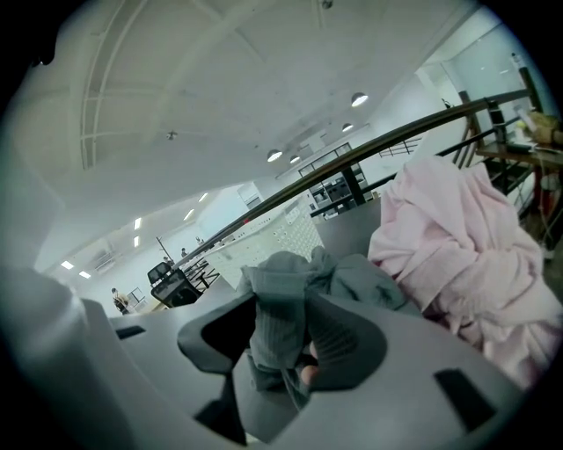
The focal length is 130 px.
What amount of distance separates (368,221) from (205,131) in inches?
155.07

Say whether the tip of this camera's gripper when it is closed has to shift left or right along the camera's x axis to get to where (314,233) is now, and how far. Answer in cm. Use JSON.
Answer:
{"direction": "right", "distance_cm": 10.9}

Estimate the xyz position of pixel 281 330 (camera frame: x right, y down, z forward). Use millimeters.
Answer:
(-1, 85, 94)

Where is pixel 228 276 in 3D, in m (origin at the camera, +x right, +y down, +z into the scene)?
(-0.186, 0.165, 0.421)

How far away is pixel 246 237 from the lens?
259 mm

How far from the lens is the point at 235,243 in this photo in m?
0.286

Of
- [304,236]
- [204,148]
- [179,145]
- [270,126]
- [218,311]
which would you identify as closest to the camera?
[218,311]

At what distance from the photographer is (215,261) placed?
0.398 meters

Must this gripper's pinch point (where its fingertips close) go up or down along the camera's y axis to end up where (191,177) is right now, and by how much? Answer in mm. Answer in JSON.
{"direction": "up", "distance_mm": 1289}

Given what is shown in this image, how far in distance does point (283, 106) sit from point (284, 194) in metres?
4.111

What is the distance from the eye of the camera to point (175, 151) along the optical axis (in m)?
2.318

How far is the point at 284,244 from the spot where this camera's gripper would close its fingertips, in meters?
0.178

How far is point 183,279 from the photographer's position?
1549 mm

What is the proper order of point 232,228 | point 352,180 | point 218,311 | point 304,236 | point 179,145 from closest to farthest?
point 218,311
point 304,236
point 352,180
point 232,228
point 179,145

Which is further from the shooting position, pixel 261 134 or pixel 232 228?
pixel 261 134

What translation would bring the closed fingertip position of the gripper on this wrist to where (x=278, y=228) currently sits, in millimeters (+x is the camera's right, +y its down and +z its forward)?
(-2, -51, 166)

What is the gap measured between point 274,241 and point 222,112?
3.764m

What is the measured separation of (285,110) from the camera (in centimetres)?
331.8

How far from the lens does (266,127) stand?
12.335 feet

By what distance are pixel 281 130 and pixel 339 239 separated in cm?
519.9

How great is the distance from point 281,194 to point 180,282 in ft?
5.986

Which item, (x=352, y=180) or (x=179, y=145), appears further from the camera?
(x=179, y=145)

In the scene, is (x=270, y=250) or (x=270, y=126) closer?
(x=270, y=250)

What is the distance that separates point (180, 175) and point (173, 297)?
2.597 m

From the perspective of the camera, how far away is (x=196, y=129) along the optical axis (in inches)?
94.75

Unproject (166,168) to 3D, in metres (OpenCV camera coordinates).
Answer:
(-2.514, -1.297, 2.199)

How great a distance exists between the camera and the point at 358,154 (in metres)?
0.600
